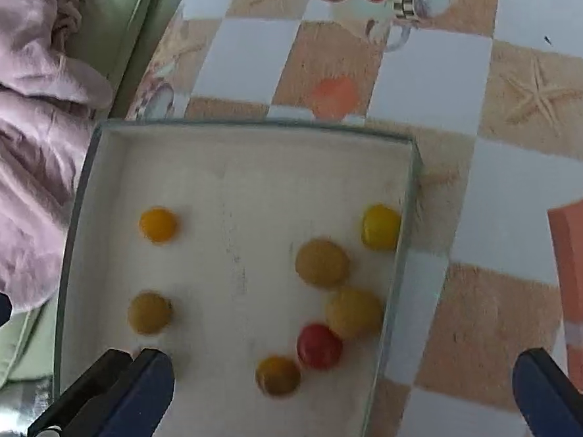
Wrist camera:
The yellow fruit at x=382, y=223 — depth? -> 18.8 cm
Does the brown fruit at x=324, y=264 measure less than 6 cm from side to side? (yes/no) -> yes
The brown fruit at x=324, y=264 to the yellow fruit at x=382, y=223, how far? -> 3.3 cm
